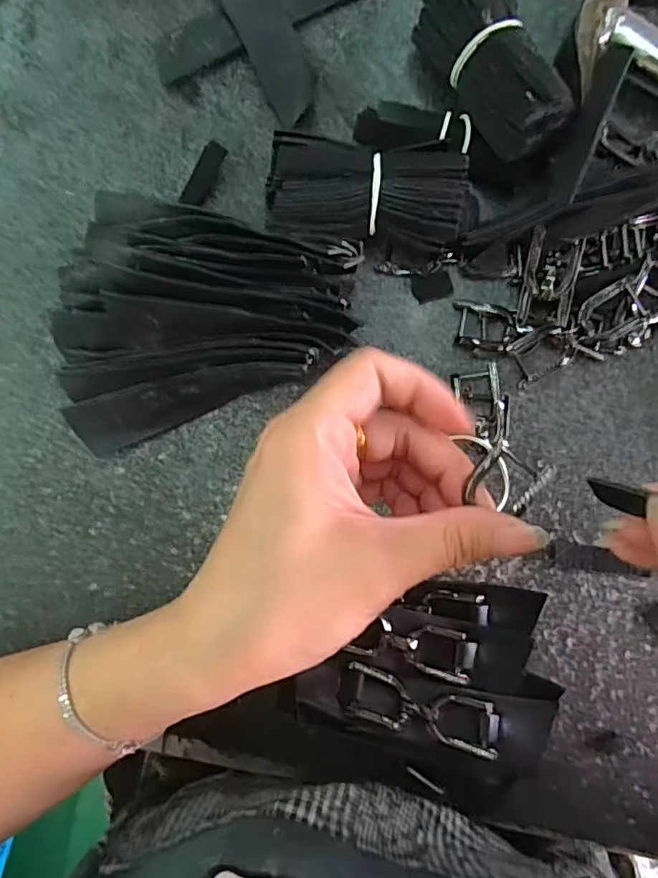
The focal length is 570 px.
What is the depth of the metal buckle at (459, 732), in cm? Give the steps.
Opposite edges: (427, 726), (500, 726)
True size: about 3.2 cm
Size in pixels = 500 - 427 = 73 px
Distance from the camera = focal length * true size / size in pixels = 570 * 3.2 / 73 = 25.0 cm
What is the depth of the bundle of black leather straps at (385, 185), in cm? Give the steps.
Opposite edges: (265, 187), (477, 202)
True size: about 10.1 cm
Size in pixels = sqrt((477 - 265)^2 + (202 - 187)^2) = 213 px
Distance from the camera = focal length * true size / size in pixels = 570 * 10.1 / 213 = 27.0 cm
